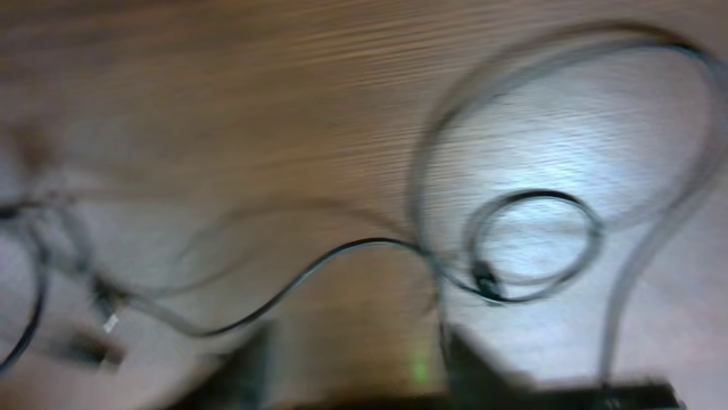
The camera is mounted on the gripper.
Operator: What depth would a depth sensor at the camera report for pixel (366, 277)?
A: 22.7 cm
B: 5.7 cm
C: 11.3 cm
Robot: A
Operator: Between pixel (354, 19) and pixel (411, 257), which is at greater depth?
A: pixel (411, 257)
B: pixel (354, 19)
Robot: A
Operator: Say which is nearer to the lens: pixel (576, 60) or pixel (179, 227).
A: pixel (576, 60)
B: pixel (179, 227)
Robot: A
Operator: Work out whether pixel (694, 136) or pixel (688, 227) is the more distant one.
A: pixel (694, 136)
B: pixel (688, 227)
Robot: B
